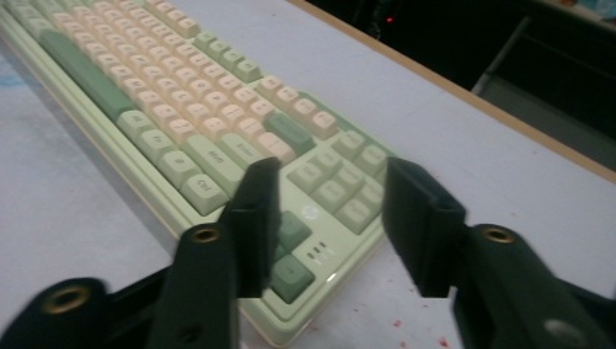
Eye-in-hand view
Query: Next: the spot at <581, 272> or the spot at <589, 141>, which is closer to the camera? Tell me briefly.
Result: The spot at <581, 272>, by the look of it.
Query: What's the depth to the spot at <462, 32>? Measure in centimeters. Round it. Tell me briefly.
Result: 153cm.
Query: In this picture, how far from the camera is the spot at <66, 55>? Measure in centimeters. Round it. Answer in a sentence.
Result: I'd estimate 23cm.
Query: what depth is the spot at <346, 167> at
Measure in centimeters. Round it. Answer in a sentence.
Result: That's 21cm.
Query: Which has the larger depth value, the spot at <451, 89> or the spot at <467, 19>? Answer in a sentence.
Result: That's the spot at <467, 19>.
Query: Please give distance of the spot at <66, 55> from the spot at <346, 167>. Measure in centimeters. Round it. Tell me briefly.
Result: Roughly 22cm in a straight line.
